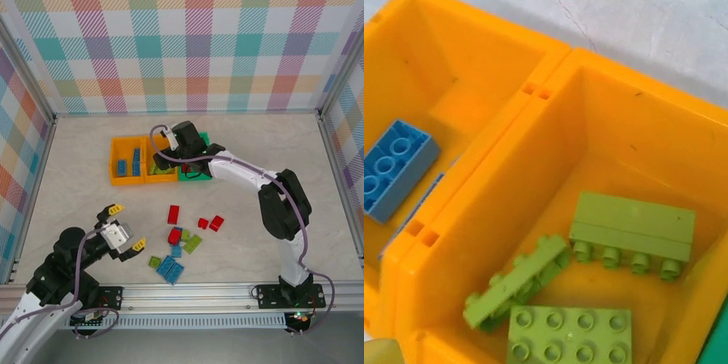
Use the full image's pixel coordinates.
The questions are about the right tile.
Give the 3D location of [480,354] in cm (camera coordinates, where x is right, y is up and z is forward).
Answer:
(-3.2, -8.5, 19.5)

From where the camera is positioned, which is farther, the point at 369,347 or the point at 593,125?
the point at 593,125

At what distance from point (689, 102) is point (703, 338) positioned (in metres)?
0.108

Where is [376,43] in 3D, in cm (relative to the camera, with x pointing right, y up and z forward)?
(-10.0, 8.2, 24.9)

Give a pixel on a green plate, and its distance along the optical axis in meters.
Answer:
(570, 339), 0.201 meters

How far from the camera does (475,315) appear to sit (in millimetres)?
204

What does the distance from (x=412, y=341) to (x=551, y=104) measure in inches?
5.15

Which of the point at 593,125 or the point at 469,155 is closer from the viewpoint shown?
the point at 469,155

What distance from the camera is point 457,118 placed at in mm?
301

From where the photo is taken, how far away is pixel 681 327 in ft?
0.483

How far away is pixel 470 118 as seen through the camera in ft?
0.980

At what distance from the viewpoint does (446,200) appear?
0.603ft

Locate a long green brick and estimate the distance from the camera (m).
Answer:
[632, 228], 0.212 m

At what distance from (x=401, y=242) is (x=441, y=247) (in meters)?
0.017

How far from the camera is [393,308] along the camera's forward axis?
18.7 cm

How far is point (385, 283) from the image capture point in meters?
0.183

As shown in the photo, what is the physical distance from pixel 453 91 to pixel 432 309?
172mm

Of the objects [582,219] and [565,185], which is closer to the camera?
[582,219]

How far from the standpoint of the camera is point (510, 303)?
0.213 meters
